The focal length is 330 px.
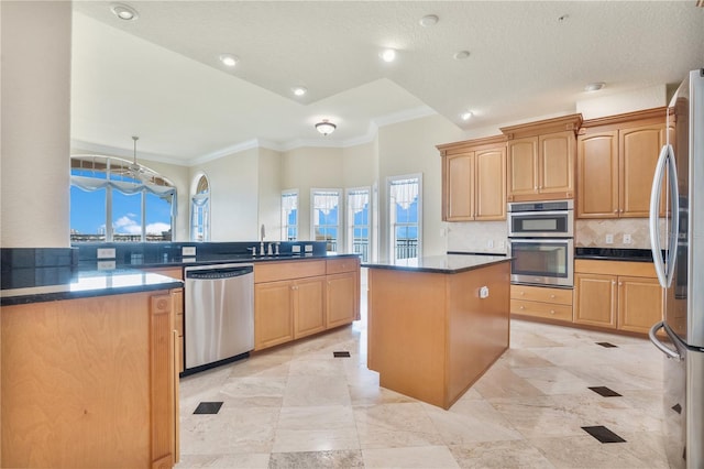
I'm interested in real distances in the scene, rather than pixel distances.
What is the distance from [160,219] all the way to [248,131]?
413 centimetres

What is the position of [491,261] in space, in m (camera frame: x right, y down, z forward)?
(1.14, 0.22, 2.71)

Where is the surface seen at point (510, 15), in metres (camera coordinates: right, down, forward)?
(1.17, -1.60, 2.43)

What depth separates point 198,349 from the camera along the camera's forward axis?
8.68ft

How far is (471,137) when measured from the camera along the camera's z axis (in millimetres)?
4988

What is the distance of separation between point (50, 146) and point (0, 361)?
111 centimetres

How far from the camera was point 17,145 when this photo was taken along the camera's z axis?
5.20 feet

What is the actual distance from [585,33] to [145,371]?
12.2 ft

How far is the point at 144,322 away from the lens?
54.3 inches

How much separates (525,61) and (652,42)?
0.97 meters

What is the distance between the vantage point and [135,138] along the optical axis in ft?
22.9

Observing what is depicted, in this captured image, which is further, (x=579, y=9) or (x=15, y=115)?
(x=579, y=9)

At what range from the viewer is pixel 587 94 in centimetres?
386

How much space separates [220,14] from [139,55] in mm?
2042

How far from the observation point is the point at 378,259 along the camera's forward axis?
19.5ft

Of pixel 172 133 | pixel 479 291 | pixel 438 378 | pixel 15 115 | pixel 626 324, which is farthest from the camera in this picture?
pixel 172 133

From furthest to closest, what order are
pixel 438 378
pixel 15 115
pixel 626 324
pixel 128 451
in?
1. pixel 626 324
2. pixel 438 378
3. pixel 15 115
4. pixel 128 451

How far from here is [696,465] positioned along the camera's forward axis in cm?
130

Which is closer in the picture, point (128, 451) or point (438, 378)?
point (128, 451)

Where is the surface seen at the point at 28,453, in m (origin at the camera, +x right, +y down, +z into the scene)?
(-1.09, 0.74, 1.12)

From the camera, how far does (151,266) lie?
2.37 m

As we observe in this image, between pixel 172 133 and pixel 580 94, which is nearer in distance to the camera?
pixel 580 94

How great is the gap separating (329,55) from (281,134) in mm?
4098
